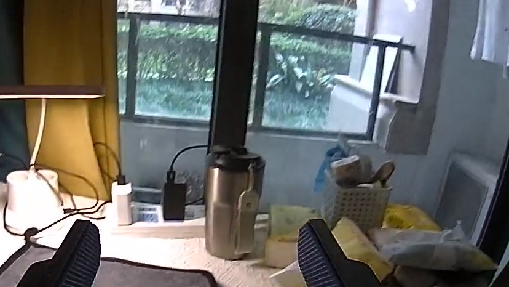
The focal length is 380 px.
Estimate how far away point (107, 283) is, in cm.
46.4
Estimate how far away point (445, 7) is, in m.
1.79
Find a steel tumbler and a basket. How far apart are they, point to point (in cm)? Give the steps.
Steel tumbler: pixel (235, 202), depth ~ 53.0 cm
Basket: pixel (358, 202), depth ~ 56.3 cm
Gap across the image ~ 20.5 cm
Depth gap = 56.3 - 53.0 = 3.3 cm
Distance = sqrt(gap across the image**2 + depth gap**2) = sqrt(20.5**2 + 3.3**2) = 20.8 cm
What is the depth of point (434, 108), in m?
2.01
